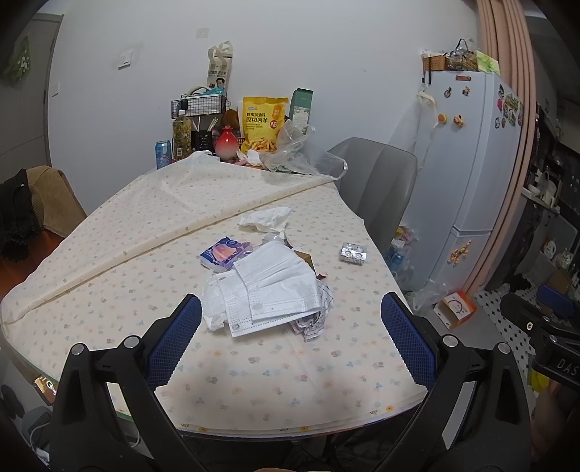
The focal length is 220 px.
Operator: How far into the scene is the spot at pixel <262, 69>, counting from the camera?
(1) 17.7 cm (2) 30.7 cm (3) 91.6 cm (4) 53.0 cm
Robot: 3
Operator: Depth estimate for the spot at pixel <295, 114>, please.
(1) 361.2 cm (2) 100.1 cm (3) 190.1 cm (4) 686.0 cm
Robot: 2
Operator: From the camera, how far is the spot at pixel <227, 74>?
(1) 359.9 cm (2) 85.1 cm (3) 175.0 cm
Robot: 2
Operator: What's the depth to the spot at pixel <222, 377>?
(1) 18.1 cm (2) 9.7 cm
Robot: 1
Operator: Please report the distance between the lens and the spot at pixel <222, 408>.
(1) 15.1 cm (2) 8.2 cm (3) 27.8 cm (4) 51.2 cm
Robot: 1
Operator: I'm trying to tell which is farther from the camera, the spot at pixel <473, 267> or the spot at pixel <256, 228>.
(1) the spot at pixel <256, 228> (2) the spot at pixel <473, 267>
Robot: 2
